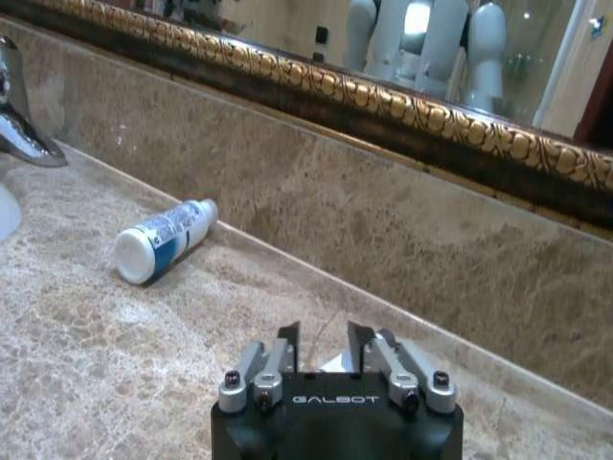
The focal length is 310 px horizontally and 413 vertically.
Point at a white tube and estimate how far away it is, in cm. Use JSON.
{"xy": [154, 243], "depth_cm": 27.8}
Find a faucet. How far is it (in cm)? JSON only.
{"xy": [24, 141], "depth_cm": 42.4}
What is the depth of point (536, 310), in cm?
31.0
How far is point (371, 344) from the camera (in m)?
0.167
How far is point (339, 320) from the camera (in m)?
0.313
